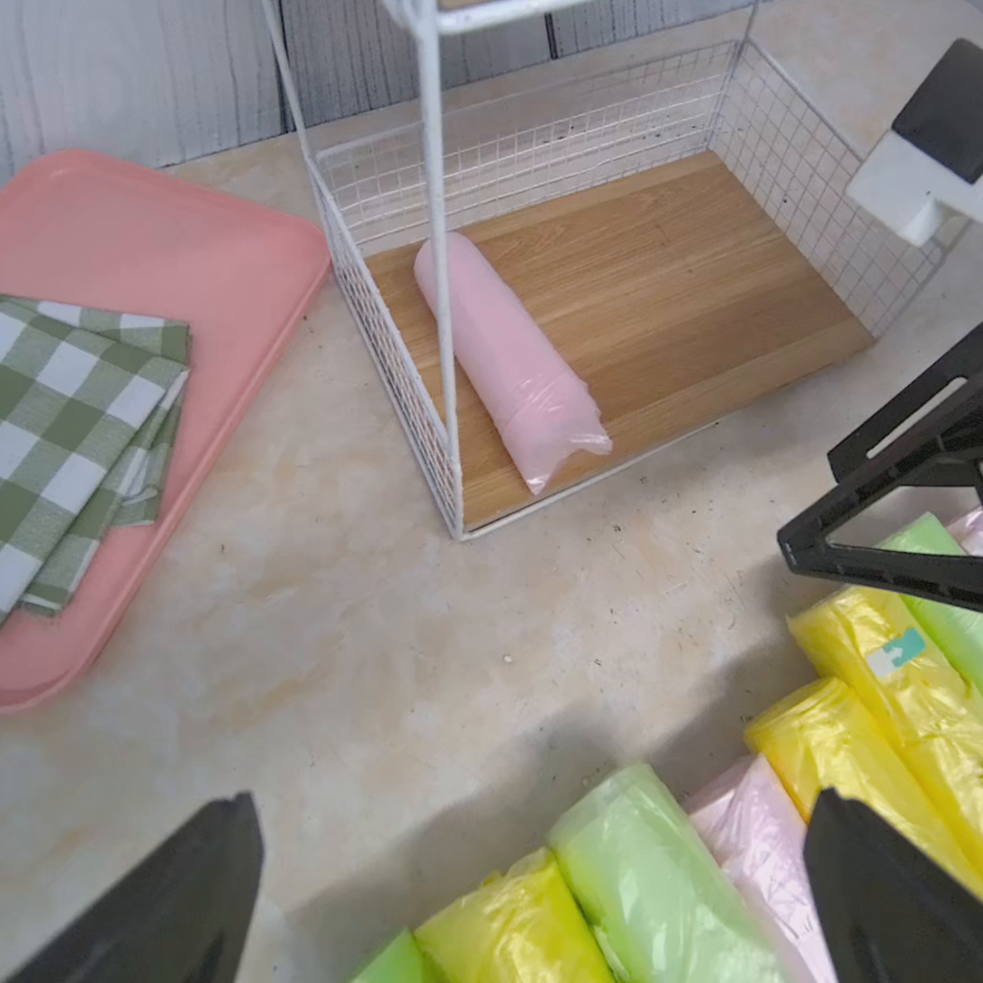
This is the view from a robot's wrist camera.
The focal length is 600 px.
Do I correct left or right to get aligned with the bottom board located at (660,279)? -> right
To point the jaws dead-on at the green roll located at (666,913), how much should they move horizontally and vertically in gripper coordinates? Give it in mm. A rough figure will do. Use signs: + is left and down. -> -52, 137
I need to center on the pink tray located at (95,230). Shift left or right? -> left
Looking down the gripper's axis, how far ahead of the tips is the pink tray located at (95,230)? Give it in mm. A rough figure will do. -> 347
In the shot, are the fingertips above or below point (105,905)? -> above
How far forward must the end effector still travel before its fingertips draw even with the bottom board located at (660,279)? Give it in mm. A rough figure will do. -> 342
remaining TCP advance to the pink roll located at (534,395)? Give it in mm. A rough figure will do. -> 222
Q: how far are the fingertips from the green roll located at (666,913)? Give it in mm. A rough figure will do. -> 160
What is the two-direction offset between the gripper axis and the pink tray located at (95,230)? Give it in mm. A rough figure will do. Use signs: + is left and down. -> 268, -44
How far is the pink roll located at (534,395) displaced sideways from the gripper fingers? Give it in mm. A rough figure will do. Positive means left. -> -9
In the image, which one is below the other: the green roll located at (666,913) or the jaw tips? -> the green roll located at (666,913)
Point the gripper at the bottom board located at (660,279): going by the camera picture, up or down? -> up
